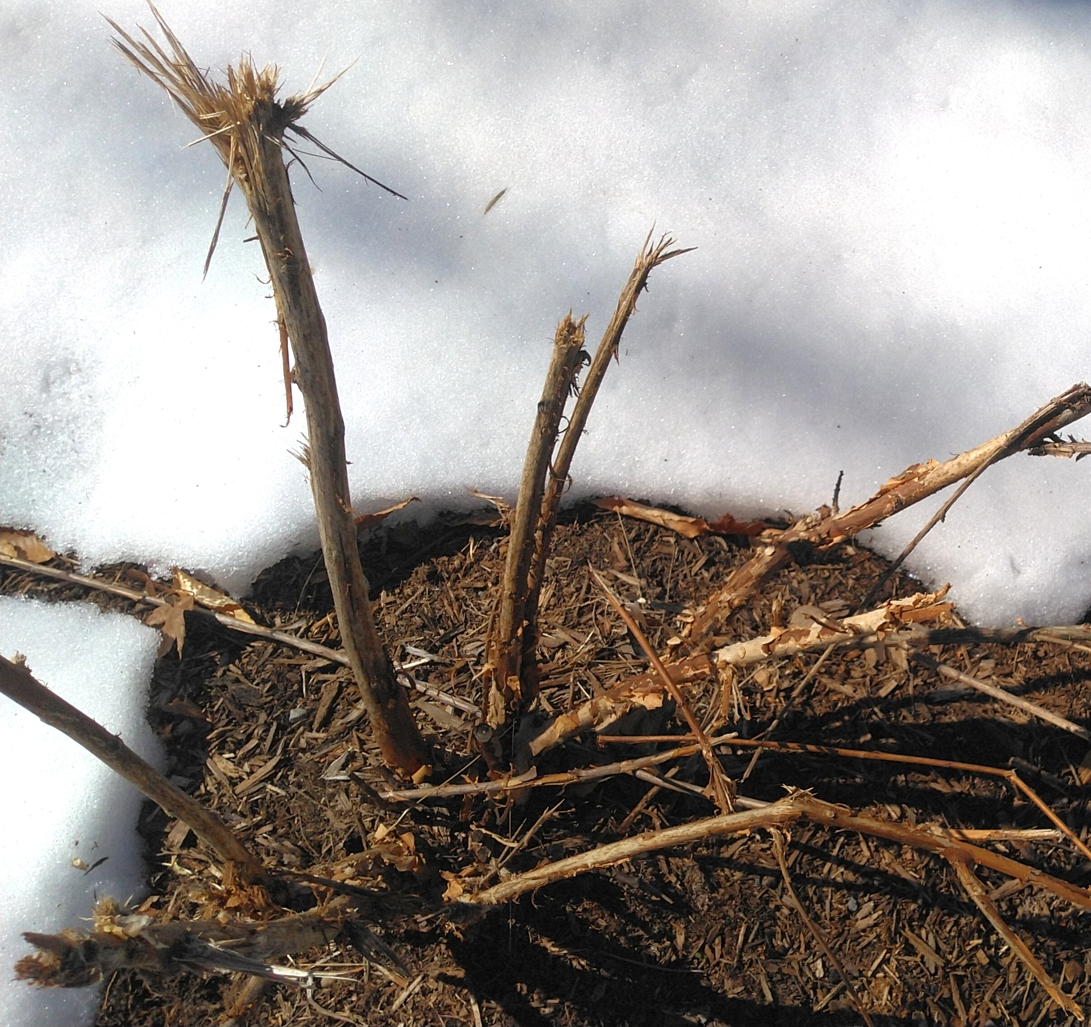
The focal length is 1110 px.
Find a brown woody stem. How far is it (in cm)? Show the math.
Position in the image: (578, 425)
Edge pixels: (522, 657), (650, 235)
Span in the image = √((650 - 522)² + (657 - 235)²) = 441 px
True span ≈ 22.9 cm
Distance = focal length · true span / span in the image = 1110 · 22.9 / 441 = 57.6 cm
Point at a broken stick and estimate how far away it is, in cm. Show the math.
Position in the image: (301, 312)
Edge pixels: (154, 12), (416, 776)
Span in the image = √((416 - 154)² + (776 - 12)²) = 808 px
True span ≈ 37.2 cm
Distance = focal length · true span / span in the image = 1110 · 37.2 / 808 = 51.1 cm
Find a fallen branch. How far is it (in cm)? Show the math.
Position in the image: (176, 949)
Edge pixels: (16, 966), (339, 933)
Span in the image = √((339 - 16)² + (966 - 933)²) = 325 px
True span ≈ 14.4 cm
Distance = focal length · true span / span in the image = 1110 · 14.4 / 325 = 49.2 cm
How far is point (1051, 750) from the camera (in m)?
0.77
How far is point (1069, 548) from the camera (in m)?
0.86
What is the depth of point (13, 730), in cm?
78.5
